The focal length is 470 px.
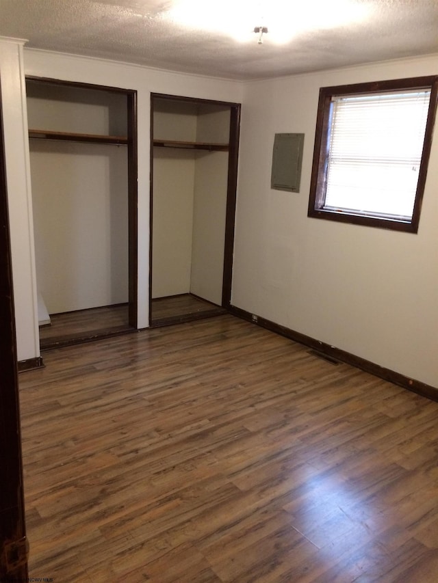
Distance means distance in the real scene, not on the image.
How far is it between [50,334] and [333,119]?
3.29 m

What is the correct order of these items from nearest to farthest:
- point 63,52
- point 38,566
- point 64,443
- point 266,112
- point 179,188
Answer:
point 38,566 → point 64,443 → point 63,52 → point 266,112 → point 179,188

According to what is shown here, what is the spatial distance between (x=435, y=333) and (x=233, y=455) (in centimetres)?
185

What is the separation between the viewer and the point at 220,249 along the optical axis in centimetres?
551

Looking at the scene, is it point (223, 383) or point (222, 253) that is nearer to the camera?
point (223, 383)

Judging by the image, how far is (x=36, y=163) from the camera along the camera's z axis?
4.69 m

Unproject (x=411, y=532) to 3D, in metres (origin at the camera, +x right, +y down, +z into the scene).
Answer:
(0.94, 1.18, 2.31)

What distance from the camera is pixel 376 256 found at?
390 cm

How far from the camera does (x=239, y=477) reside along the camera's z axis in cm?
266

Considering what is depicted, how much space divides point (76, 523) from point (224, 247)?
3.62 metres

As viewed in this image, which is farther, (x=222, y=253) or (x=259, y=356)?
(x=222, y=253)

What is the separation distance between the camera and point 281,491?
2568mm

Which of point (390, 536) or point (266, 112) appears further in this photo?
point (266, 112)

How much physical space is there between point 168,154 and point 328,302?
261 cm

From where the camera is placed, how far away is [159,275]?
5820 mm

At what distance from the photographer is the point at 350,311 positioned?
4.18 metres

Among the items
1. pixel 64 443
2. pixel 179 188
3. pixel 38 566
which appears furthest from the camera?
pixel 179 188

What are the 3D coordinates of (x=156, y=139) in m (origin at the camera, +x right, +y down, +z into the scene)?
(-0.65, -1.59, 4.93)

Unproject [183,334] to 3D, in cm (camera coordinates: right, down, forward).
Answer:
(-36, 44, 480)

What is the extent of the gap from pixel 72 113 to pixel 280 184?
86.6 inches

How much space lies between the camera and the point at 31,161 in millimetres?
4664

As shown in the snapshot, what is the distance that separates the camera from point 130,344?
4.48m

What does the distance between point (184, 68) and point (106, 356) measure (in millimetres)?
2676
